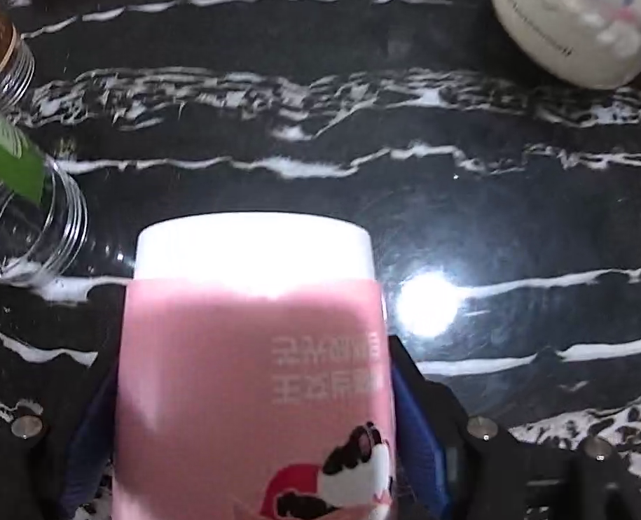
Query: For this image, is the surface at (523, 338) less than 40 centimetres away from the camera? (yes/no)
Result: yes
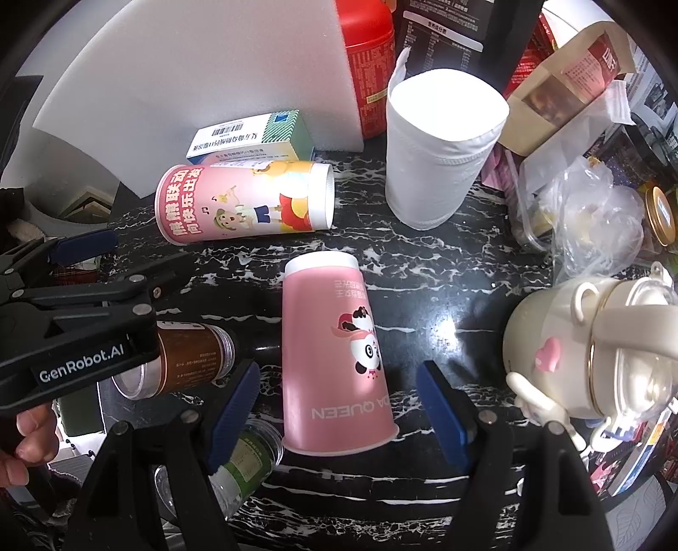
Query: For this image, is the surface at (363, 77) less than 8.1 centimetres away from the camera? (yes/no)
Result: no
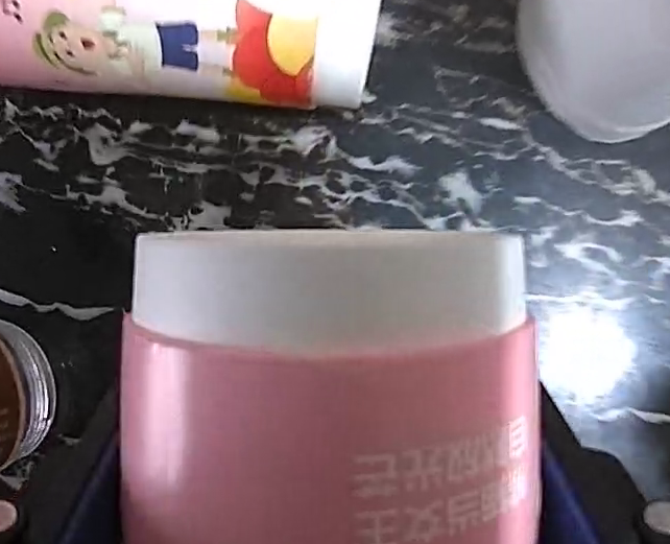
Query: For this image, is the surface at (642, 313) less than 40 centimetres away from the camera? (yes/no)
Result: yes
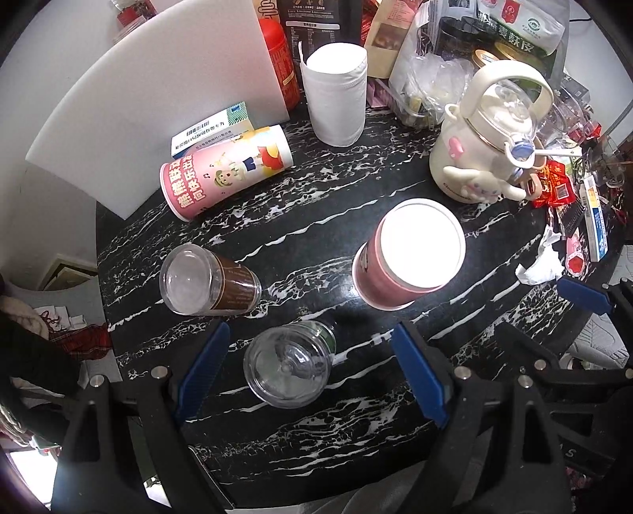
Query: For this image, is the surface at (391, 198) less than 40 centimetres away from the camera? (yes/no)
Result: yes
